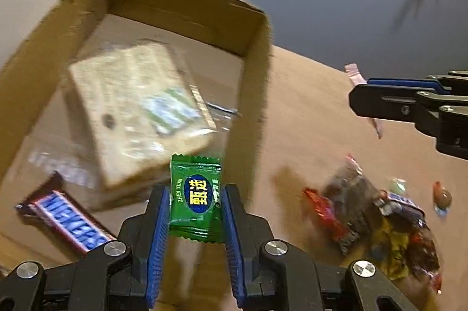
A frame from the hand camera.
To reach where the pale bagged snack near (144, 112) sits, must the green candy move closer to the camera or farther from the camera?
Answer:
Farther
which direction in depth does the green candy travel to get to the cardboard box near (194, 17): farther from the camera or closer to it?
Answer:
Farther
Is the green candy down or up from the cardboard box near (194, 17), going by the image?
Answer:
Down
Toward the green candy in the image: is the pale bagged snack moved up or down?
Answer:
Down
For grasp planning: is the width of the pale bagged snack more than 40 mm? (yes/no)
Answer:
Yes
